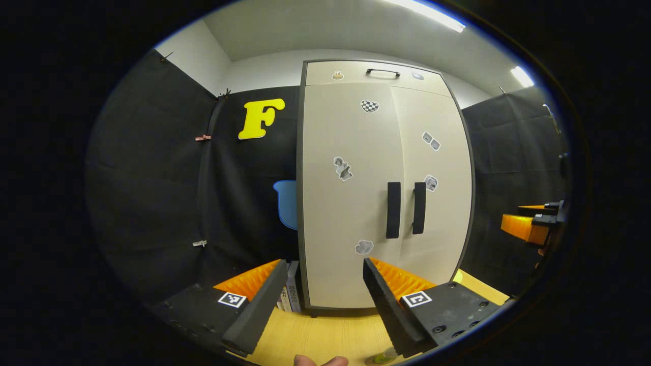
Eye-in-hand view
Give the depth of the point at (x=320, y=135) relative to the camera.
0.421m.
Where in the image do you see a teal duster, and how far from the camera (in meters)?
Not in frame.
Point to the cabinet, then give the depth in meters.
(x=350, y=203), 0.398m
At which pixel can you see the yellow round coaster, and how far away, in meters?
Not found.
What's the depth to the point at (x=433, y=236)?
0.392m.
